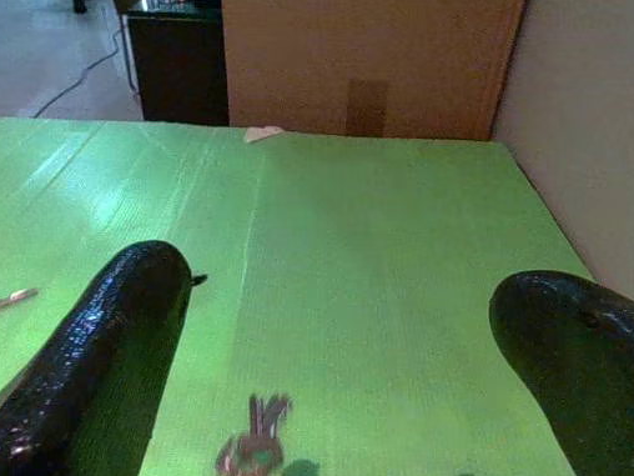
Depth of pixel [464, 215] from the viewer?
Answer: 0.453 m
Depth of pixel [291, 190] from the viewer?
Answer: 0.474 m
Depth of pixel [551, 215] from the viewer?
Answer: 0.460 m
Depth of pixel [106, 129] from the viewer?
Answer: 0.569 m
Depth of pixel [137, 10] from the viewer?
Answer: 0.925 m
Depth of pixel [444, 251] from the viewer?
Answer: 0.405 m
